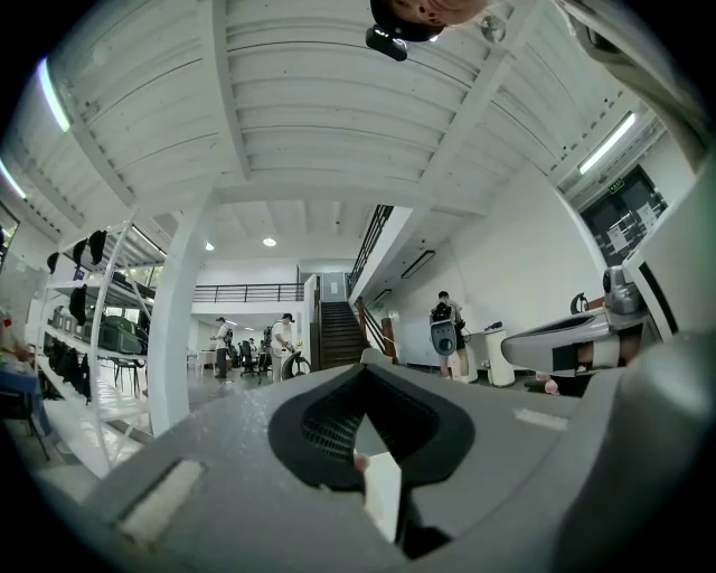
closer to camera (point column 394, row 273 vs point column 499, row 256): point column 499, row 256
camera-to-point column 404, row 224 distance: 2.28 m
point column 246, row 152 compared to point column 493, row 227, nearer: point column 246, row 152
est. distance point column 499, row 256 to point column 246, row 152: 3.39 m
viewer distance to point column 301, row 157: 1.42 m
